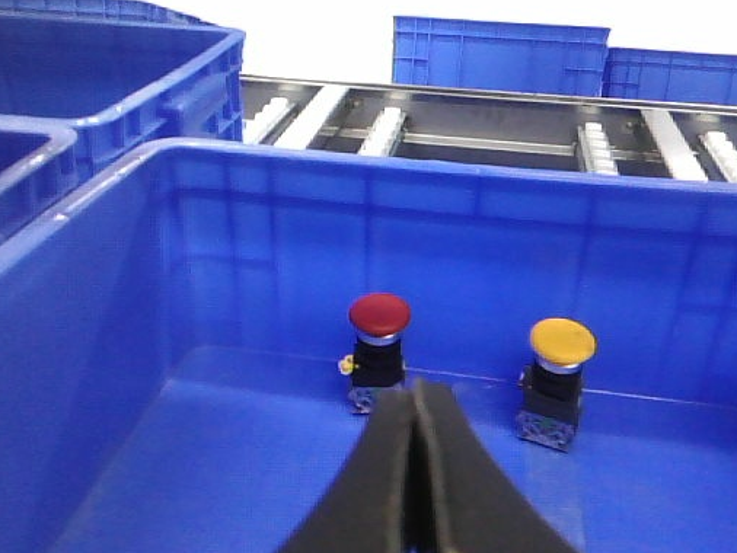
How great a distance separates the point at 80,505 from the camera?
1.314 ft

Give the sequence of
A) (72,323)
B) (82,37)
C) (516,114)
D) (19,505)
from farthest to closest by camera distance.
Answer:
(516,114) > (82,37) > (72,323) > (19,505)

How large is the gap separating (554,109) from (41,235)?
816 mm

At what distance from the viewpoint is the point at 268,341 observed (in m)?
0.508

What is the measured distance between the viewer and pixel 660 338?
1.471 feet

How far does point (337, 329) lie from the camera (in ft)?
1.616

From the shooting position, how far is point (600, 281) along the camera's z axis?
43.7cm

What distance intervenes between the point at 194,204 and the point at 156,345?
0.307 ft

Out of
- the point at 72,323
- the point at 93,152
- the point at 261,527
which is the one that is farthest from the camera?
the point at 93,152

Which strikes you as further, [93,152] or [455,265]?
[93,152]

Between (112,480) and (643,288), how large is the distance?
0.330 m

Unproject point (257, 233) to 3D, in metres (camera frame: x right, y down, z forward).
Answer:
(-0.072, -0.028, 0.466)

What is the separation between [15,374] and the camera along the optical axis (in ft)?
1.091

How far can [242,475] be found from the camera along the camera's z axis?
42.3 cm

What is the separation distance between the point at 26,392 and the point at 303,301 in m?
0.186

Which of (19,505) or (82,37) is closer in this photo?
(19,505)

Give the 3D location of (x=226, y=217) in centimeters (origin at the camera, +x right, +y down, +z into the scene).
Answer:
(-9.1, -3.8, 46.5)

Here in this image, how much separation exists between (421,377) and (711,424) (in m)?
0.188

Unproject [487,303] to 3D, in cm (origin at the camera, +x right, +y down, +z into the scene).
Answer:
(7.7, 1.8, 46.0)

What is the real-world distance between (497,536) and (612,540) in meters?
0.348

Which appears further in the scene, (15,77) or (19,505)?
(15,77)

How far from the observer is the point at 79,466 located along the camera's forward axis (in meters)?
0.396

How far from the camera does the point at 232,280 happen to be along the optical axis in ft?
1.602
